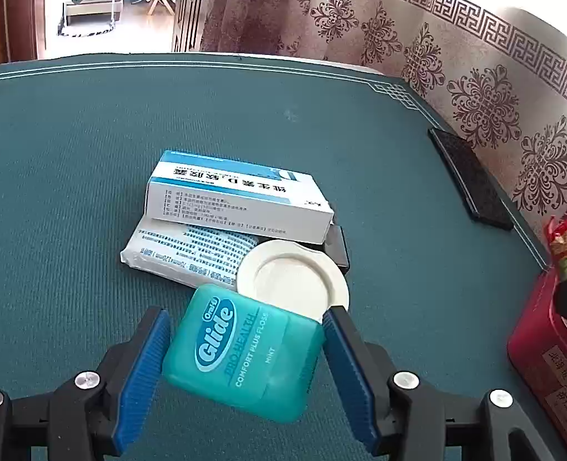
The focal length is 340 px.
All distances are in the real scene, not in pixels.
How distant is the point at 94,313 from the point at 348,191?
0.22 m

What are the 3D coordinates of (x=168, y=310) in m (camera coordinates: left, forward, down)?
(0.063, 0.178, 0.045)

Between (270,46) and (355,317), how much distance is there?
82.0 centimetres

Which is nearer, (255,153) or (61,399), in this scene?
(61,399)

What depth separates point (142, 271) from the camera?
0.19 m

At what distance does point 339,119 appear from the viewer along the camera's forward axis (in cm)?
37.2

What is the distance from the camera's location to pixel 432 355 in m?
0.21

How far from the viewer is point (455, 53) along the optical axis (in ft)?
1.41

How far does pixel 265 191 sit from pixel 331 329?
109 millimetres

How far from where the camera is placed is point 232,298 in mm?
114

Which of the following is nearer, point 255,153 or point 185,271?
point 185,271

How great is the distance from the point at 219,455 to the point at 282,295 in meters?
0.09

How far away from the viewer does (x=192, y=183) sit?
18.4 cm

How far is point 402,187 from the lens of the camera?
12.65 inches

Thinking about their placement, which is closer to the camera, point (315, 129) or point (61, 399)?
point (61, 399)

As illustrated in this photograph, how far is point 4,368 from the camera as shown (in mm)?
122

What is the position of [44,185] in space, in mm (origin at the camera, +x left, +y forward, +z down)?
(172, 201, -33)

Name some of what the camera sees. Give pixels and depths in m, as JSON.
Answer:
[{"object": "floss box", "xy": [244, 356], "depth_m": 0.104}]
